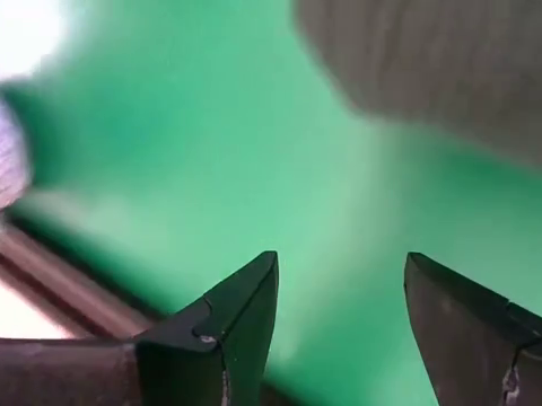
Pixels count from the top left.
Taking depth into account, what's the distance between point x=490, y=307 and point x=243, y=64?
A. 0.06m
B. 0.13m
B
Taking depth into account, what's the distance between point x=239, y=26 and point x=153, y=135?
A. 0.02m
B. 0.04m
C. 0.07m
C
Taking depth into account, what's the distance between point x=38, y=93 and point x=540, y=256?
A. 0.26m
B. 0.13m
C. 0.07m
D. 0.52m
A
